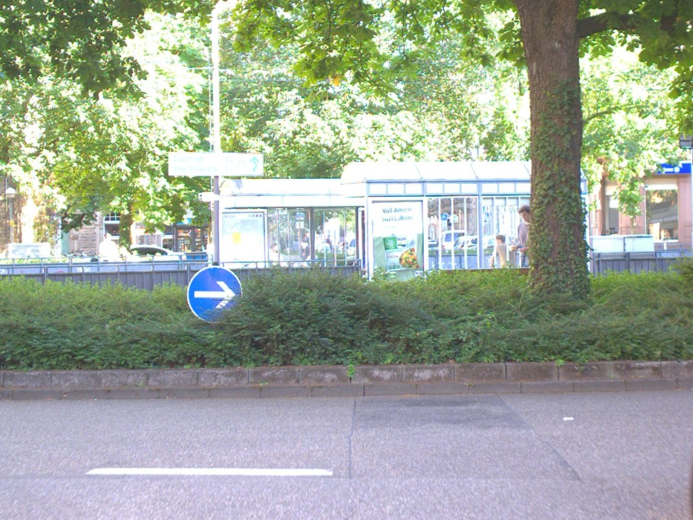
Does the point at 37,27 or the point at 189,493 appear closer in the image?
the point at 189,493

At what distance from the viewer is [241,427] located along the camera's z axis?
44.3 ft

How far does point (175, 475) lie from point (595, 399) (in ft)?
19.6

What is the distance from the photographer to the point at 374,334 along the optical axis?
1748cm

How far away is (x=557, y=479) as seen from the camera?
10380 millimetres

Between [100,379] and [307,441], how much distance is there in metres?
5.33

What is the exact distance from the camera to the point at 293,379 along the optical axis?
17.1 m

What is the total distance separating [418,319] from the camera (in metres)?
17.5

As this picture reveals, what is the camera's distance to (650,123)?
55.6 metres

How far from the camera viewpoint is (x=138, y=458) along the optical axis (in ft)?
38.3

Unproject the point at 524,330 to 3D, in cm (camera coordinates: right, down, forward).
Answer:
(183, 72, 1779)

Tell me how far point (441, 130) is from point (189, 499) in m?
45.8

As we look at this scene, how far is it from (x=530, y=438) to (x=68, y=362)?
680cm

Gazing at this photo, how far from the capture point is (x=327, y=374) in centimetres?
1707

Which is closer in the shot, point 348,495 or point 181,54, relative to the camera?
point 348,495

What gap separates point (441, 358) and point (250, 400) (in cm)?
204

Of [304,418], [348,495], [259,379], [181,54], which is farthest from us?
[181,54]

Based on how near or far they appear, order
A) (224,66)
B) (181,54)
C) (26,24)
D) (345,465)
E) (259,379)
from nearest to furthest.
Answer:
(345,465), (259,379), (26,24), (181,54), (224,66)

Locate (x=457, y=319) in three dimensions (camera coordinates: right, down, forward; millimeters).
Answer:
(1180, 627, 18396)

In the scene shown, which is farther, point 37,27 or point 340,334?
point 37,27

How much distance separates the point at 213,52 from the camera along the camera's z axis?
191 ft

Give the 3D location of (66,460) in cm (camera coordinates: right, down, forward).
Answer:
(-190, 134, 1166)

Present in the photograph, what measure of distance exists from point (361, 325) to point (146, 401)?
7.74 ft
